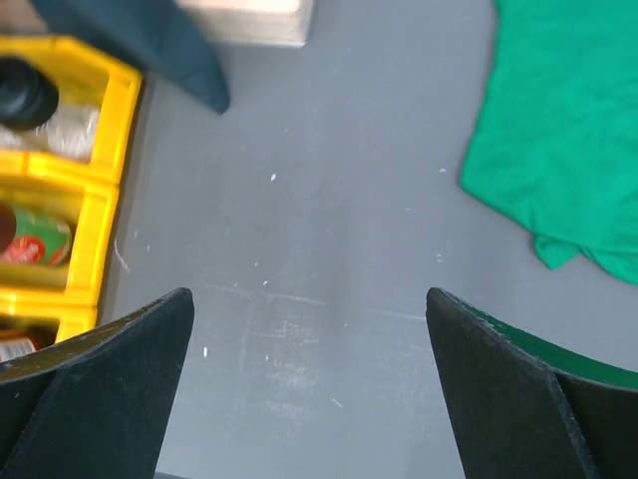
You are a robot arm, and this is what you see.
How far does the spot at pixel column 185, row 123 lie from the point of view of this shot, in millimeters? Roughly is fine.
=> 420
How far does the spot at pixel column 124, row 413 lie from the point of view of this shot, in millimeters? Roughly is fine.
=> 98
How far does the spot at pixel column 236, row 320 lie from the point of view of this shot, in millimeters? Roughly is fine.
=> 385
How far does the spot at pixel column 143, row 175 lie from the point of view of this shot, in millimeters? Roughly is fine.
=> 417
How far does the spot at pixel column 167, row 233 lie from the point of view of this shot, in millimeters? Roughly is fine.
=> 405
